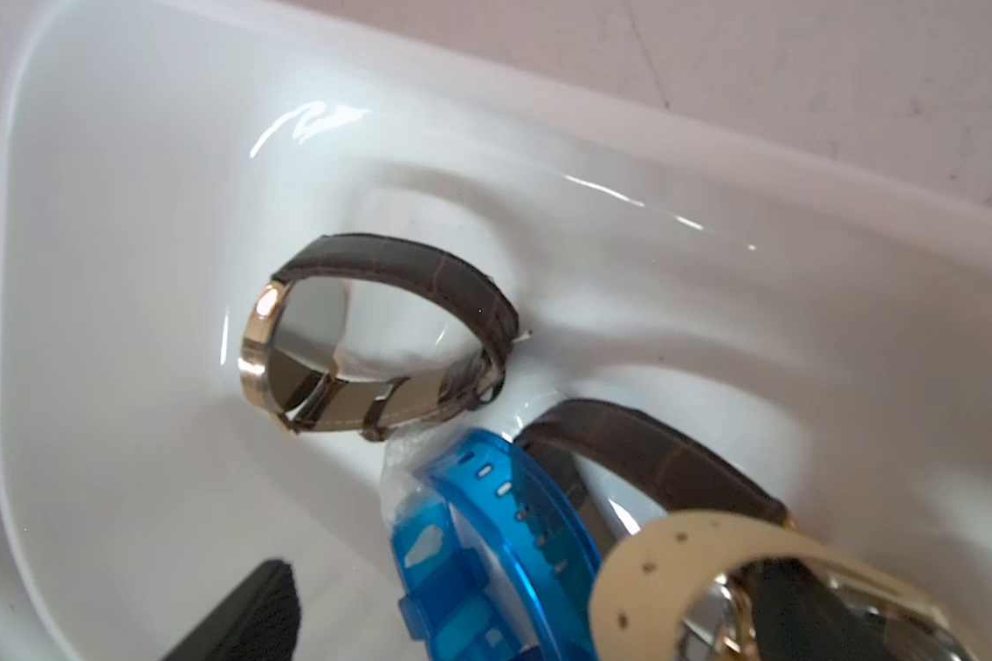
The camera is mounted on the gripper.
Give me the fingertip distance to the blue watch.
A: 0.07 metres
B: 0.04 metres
B
